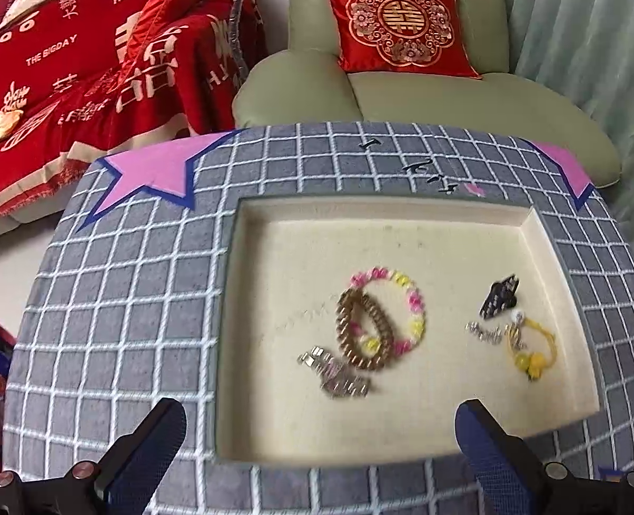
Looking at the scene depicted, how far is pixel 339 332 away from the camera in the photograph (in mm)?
226

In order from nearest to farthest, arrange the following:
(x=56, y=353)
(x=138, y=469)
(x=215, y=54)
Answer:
(x=138, y=469), (x=56, y=353), (x=215, y=54)

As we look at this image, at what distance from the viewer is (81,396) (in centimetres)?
20.1

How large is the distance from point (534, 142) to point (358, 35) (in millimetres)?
575

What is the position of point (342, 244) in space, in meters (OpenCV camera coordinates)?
(0.022, -0.012, 0.281)

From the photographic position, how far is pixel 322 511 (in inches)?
6.33

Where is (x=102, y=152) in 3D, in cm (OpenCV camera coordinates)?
(-58.7, -31.7, 73.1)

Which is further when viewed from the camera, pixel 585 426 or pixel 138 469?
pixel 585 426

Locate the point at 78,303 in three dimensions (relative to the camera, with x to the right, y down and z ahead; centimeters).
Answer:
(-23.3, 3.5, 25.3)

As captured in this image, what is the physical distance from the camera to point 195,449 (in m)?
0.184

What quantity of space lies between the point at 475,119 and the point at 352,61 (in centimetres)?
37.1

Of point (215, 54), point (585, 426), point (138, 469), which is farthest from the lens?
point (215, 54)

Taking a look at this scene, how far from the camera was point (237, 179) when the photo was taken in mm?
338

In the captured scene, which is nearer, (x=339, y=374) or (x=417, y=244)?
(x=339, y=374)

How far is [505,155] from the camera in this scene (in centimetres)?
38.3

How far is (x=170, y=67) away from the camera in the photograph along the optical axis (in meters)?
0.612

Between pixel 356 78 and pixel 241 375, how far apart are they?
795 millimetres

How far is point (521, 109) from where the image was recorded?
67.3 centimetres

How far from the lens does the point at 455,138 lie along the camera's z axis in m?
0.393

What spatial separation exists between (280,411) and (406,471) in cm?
9.6

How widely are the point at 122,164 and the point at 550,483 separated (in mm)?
499

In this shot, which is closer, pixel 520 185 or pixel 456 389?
pixel 456 389

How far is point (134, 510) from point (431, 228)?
29.9cm
